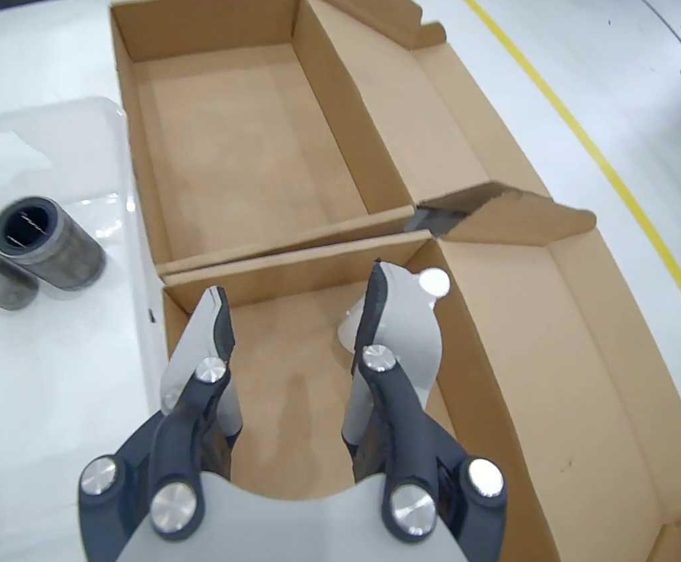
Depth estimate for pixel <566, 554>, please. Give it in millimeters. 205
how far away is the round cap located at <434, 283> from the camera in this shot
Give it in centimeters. 16.5
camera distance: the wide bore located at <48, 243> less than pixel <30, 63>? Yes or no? Yes
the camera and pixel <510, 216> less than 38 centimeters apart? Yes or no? Yes
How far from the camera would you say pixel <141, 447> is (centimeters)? 7.2
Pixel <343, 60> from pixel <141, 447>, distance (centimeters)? 37.2
